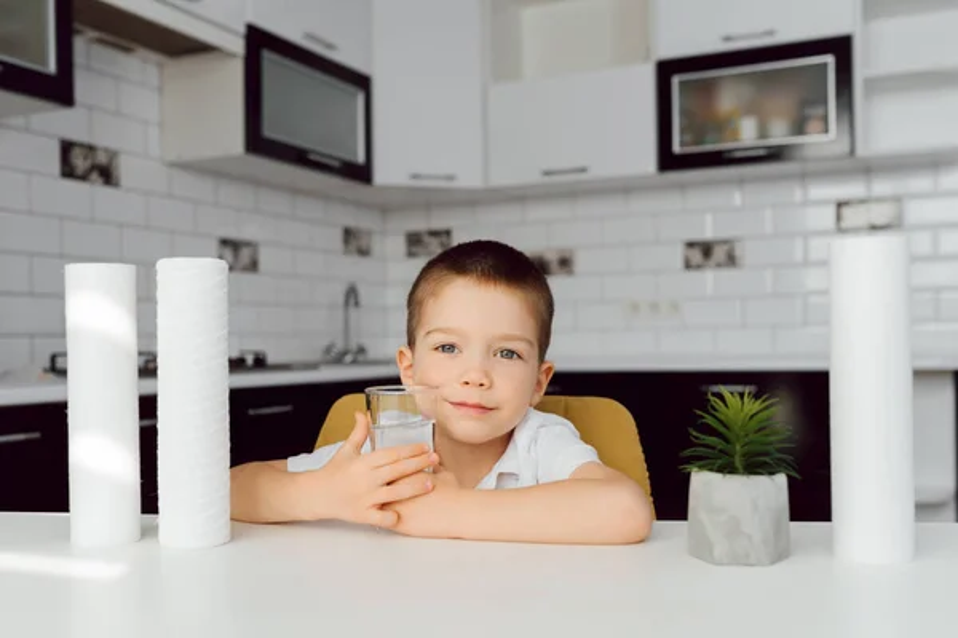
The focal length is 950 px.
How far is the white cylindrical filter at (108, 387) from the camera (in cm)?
85.7
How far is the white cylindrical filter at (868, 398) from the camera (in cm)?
76.8
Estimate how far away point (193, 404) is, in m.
0.835
